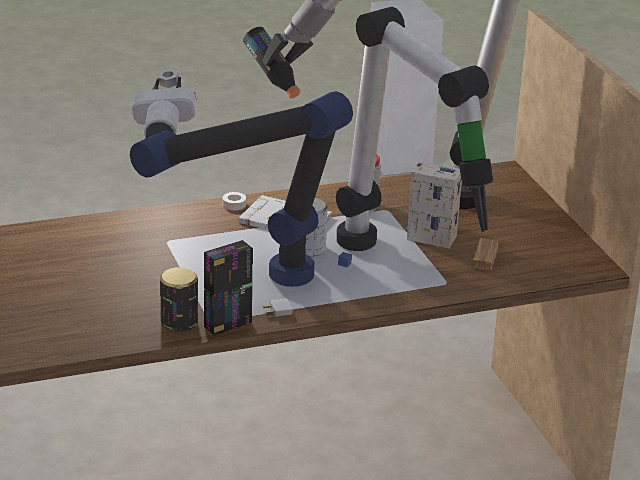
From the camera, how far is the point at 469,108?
9.944 ft

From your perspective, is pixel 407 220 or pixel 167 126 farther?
pixel 407 220

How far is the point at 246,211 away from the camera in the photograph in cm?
350.2

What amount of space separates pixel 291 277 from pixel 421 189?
1.186 feet

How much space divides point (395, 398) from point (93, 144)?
170.6cm

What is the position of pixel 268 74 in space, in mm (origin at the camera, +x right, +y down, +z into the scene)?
(-116, -374, 3518)

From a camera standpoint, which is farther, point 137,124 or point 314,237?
point 137,124

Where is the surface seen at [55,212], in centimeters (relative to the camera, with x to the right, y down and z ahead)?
(-81.2, -8.4, 477.9)

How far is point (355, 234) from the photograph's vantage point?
3.382 m

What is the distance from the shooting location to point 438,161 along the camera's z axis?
5174 mm

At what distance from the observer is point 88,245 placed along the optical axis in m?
3.372

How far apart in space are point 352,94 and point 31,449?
2.293 metres

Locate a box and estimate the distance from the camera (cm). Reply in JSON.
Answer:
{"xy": [434, 204], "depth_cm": 337.4}

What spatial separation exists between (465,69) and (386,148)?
77.84 inches

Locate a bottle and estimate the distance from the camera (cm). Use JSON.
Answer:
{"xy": [276, 66], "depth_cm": 350.5}

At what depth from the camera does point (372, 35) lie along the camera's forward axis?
10.220 feet

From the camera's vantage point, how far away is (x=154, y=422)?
3.855 metres

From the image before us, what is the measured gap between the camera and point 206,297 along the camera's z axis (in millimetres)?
3060

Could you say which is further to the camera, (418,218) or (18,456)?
(18,456)
